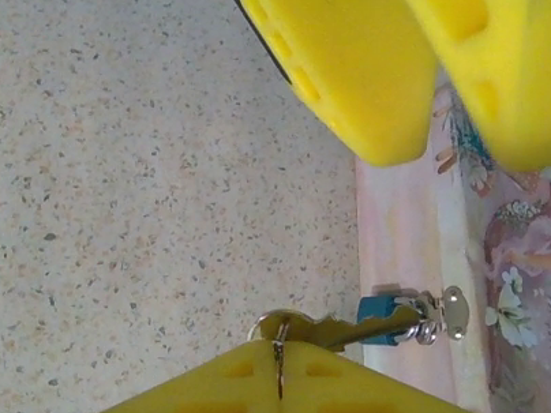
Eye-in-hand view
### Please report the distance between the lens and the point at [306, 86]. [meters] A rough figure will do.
0.13 meters

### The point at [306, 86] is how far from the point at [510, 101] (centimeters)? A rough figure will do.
7 centimeters

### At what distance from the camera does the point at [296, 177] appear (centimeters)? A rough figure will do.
32 centimeters

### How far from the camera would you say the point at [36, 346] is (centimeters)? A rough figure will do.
23 centimeters

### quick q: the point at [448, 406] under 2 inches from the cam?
no

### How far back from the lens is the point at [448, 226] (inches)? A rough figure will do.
10 inches

